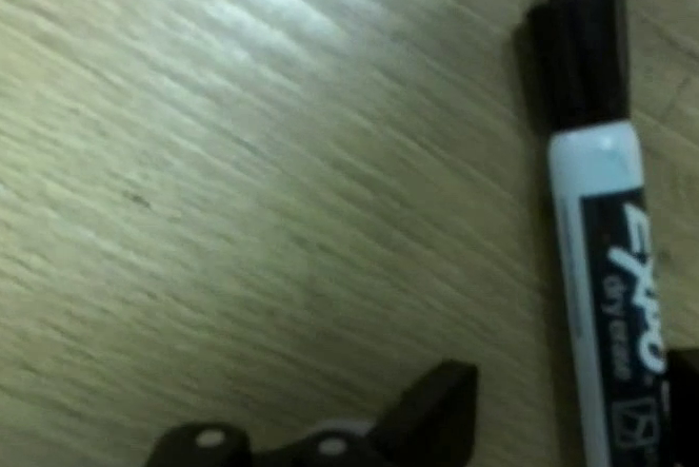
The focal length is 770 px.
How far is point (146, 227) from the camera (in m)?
0.16
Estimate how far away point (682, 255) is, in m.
0.18
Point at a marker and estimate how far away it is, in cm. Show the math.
Pixel: (575, 21)
Edge pixels: (563, 270), (653, 260)
Size in the image = √((653 - 563)² + (270 - 260)²) = 91 px
Actual size ≈ 1.8 cm
Depth = focal length × actual size / size in the image = 770 × 1.8 / 91 = 15.2 cm
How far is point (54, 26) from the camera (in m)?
0.15
